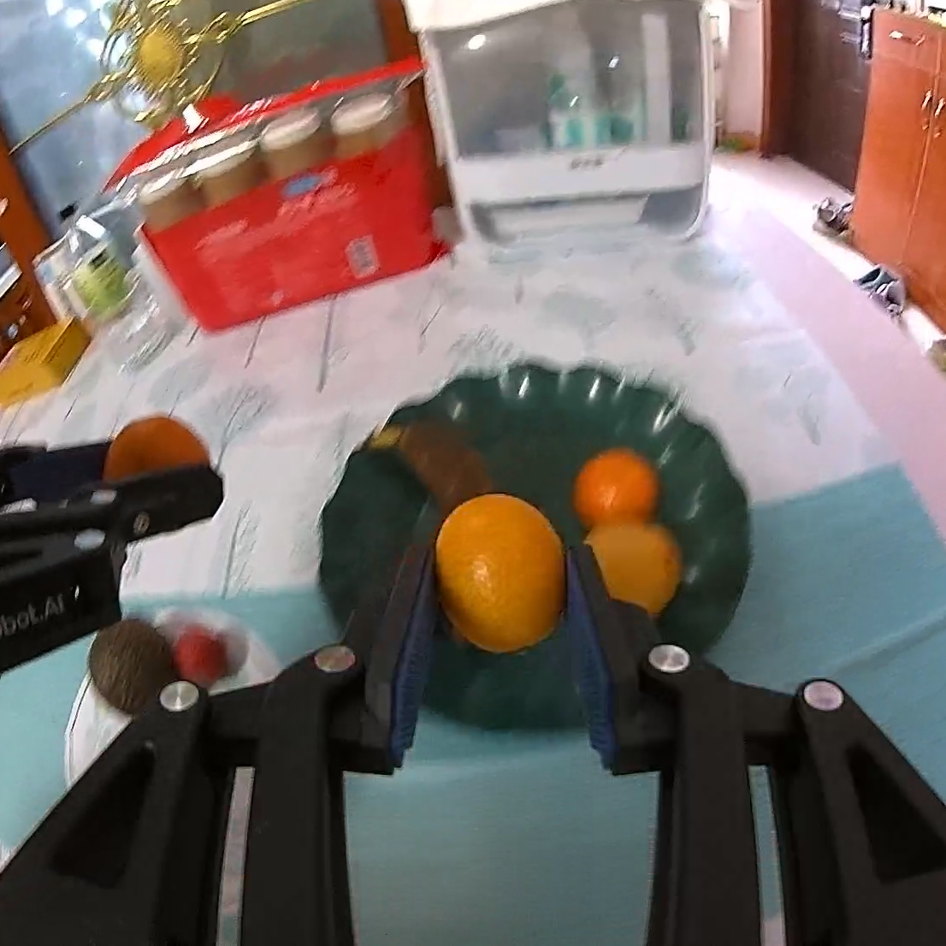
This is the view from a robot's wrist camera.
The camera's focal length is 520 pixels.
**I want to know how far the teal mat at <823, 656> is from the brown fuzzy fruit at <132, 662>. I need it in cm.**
36.8 centimeters

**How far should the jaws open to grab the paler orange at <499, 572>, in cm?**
2.8 centimeters

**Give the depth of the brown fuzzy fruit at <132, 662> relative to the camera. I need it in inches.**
8.3 inches

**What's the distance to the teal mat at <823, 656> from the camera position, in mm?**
215 millimeters

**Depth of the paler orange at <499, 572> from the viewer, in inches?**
4.1 inches

